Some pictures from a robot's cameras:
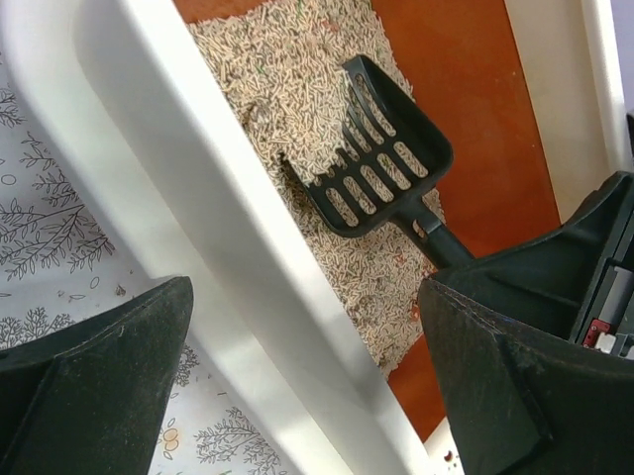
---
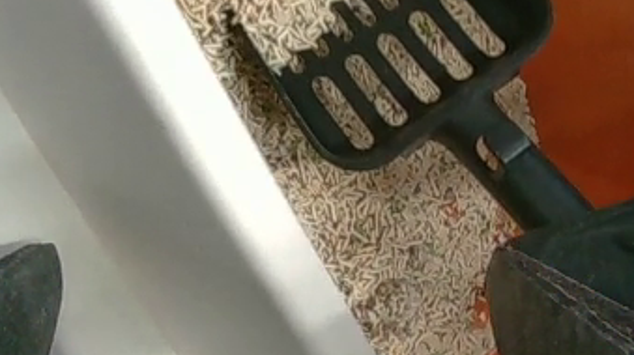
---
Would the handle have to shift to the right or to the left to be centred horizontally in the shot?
Left
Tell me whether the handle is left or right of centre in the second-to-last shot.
Right
